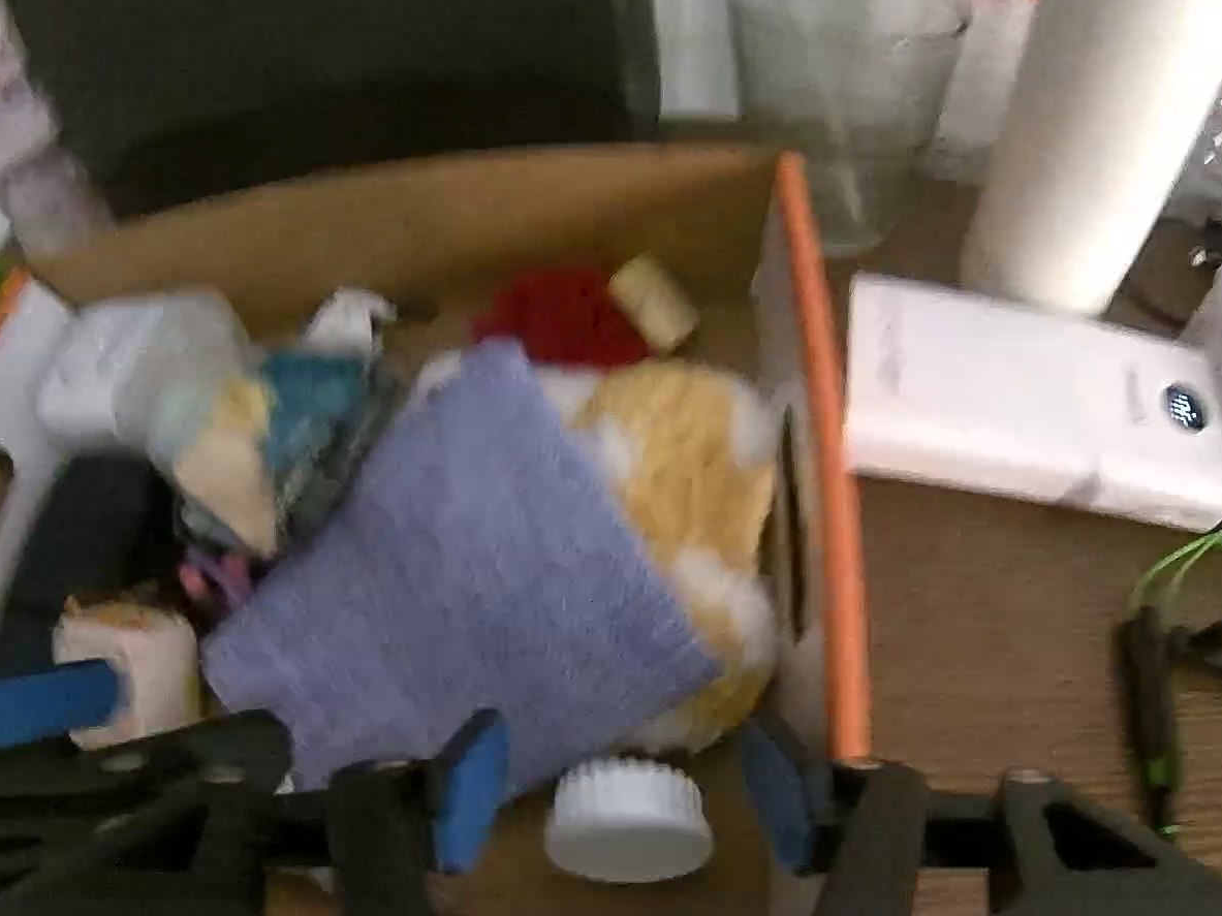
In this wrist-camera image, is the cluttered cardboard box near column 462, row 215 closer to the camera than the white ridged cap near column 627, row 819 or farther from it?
farther
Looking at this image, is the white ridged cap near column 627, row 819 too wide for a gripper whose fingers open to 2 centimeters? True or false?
True
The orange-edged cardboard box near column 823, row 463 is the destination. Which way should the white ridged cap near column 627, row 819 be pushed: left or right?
right
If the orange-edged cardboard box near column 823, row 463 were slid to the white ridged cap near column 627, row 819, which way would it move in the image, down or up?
down
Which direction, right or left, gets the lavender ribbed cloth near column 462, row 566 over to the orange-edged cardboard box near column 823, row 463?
right
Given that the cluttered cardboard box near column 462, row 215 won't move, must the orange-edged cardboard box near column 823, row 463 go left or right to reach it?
left
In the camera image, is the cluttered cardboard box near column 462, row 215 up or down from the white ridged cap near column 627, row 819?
up
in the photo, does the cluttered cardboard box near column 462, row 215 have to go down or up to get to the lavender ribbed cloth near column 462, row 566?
down
